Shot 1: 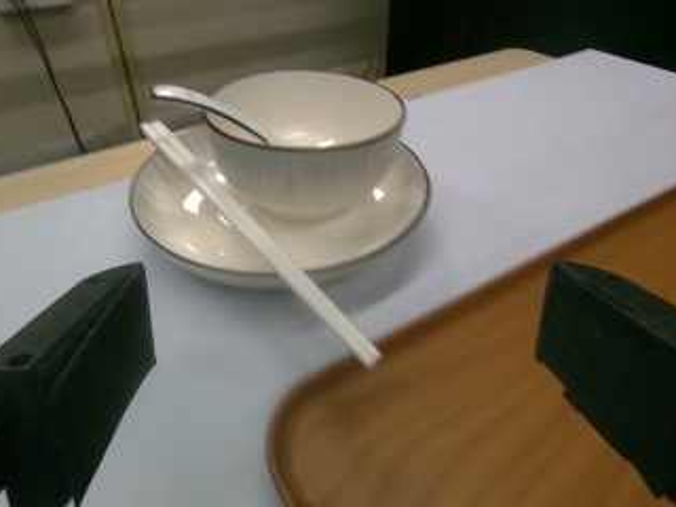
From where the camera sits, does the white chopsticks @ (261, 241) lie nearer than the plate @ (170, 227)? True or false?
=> True.
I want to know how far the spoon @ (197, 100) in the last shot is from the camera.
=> Looks like 0.246 m.
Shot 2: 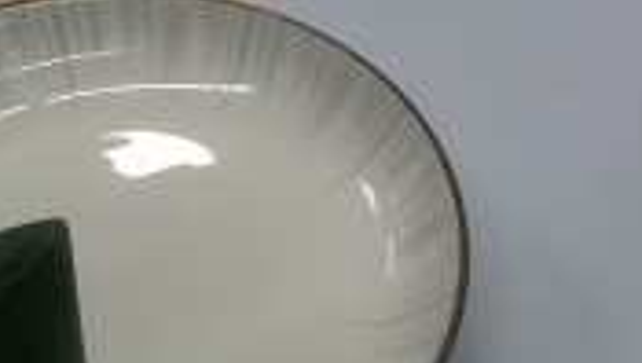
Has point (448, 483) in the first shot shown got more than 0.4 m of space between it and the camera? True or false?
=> False.
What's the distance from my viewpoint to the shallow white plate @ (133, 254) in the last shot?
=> 0.217 m from the camera.
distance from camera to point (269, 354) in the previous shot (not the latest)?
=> Roughly 0.217 m.
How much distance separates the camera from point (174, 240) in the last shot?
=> The camera is 0.222 m from point (174, 240) in the last shot.
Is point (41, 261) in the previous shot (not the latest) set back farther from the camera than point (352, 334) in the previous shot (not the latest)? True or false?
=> True.
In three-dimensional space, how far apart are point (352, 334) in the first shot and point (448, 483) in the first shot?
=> They're about 0.065 m apart.
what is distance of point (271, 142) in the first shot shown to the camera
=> I'd say 0.265 m.
